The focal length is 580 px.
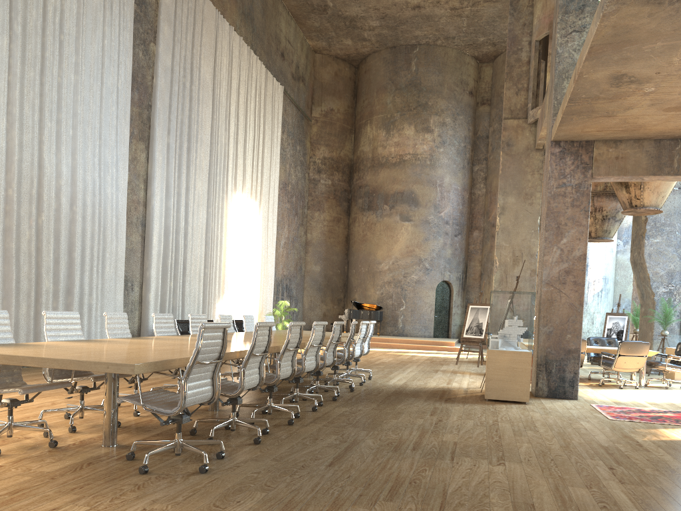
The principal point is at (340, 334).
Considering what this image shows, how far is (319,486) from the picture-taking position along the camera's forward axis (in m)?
3.79

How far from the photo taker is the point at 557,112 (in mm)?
8719

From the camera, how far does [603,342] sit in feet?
41.2

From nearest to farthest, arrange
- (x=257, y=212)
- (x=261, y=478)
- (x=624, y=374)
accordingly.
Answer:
(x=261, y=478)
(x=624, y=374)
(x=257, y=212)

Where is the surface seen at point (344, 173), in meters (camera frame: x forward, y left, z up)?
(24.56, -0.15, 6.74)

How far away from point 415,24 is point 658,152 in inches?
598

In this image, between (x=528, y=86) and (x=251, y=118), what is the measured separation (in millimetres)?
7842

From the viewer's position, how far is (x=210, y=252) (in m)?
15.2

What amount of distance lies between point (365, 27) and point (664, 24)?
59.9 feet

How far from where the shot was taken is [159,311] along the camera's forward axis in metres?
13.1

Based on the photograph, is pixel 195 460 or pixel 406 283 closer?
pixel 195 460

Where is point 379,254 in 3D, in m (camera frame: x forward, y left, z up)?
(23.08, -1.54, 3.16)

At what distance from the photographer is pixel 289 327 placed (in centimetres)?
571

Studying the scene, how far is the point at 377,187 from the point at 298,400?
17658 millimetres

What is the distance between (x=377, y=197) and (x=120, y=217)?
13.4m

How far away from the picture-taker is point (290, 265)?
2216 centimetres

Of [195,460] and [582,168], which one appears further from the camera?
[582,168]

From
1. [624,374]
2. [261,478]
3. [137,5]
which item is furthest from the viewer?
[624,374]

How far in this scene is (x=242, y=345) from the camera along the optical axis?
578 centimetres

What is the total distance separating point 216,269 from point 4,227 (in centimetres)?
709

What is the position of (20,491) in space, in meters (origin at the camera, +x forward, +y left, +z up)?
(3.41, 1.87, -0.91)

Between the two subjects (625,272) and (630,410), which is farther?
(625,272)

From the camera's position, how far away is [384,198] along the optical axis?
22.9 meters
